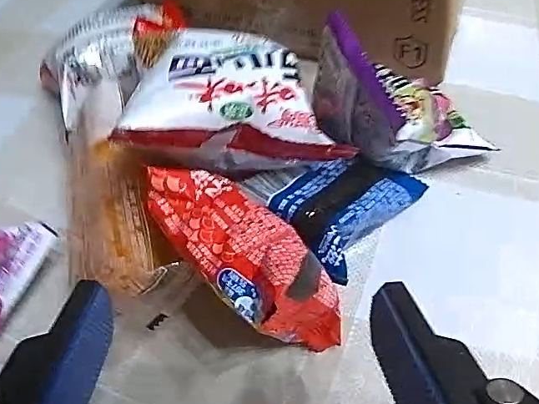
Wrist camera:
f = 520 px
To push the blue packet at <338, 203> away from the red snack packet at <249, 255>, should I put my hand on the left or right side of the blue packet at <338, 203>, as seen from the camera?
left

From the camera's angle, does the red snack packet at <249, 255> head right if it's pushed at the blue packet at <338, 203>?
yes

